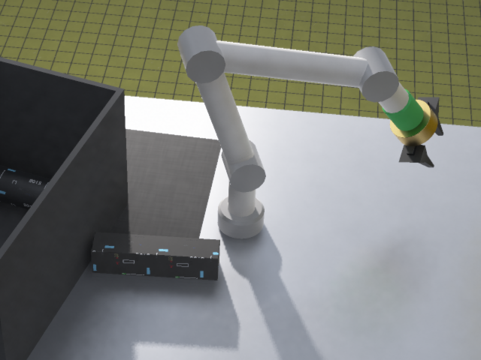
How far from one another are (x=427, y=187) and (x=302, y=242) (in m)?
0.240

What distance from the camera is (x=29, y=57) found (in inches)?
143.06

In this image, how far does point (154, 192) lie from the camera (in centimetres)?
189.5

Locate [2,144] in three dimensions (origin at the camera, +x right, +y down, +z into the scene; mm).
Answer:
(-364, -55, 1878)

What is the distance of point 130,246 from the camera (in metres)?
1.742

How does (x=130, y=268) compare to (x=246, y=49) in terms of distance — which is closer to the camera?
(x=246, y=49)

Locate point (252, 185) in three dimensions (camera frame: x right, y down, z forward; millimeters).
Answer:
(17, 8, 1761)

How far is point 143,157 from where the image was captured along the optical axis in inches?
76.98

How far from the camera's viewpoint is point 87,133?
1.652 m

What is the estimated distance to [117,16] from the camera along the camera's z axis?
3810mm

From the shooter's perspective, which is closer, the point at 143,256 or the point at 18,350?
the point at 18,350

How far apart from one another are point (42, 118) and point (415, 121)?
54.5cm

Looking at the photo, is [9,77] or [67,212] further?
[9,77]

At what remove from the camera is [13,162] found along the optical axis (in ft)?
6.218

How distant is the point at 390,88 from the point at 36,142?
0.545m

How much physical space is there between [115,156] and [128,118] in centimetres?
27.1

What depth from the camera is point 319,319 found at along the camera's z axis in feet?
5.615
